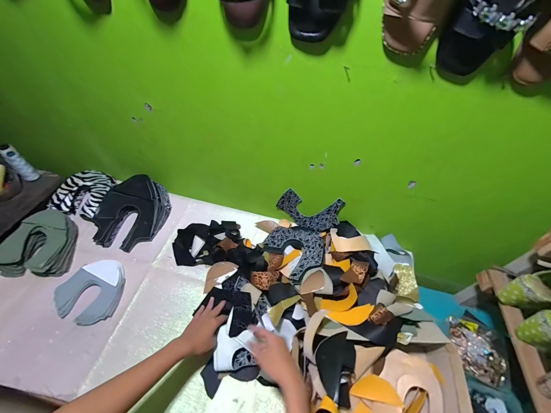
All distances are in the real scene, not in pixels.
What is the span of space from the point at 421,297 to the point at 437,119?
64.0 centimetres

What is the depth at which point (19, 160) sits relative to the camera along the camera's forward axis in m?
0.852

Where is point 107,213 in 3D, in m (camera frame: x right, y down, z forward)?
(-0.556, 0.022, 0.809)

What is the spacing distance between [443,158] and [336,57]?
394 millimetres

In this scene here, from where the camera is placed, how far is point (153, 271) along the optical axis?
2.349 ft

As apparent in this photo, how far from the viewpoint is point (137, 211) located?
0.817m

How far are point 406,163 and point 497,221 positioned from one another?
0.937ft

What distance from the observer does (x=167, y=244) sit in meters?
0.772

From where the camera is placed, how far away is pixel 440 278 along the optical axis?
2.716 ft

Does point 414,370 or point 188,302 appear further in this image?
point 188,302

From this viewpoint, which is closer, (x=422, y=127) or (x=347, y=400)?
(x=347, y=400)

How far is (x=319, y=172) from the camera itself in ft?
2.558

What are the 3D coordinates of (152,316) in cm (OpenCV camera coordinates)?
(-32.4, 29.0, 64.2)

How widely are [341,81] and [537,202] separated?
0.557 metres

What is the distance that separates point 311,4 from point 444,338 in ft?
2.318

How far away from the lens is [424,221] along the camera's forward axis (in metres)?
0.745

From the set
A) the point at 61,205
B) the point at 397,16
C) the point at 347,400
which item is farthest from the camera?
the point at 61,205

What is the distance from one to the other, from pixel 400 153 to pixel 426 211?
20.1 centimetres

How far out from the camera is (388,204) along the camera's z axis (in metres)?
0.753

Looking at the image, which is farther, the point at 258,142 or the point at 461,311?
the point at 461,311

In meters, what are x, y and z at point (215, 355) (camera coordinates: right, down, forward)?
(-0.135, 0.338, 0.553)

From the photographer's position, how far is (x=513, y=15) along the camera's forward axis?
32.3cm

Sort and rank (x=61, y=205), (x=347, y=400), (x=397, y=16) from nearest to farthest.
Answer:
(x=397, y=16) < (x=347, y=400) < (x=61, y=205)
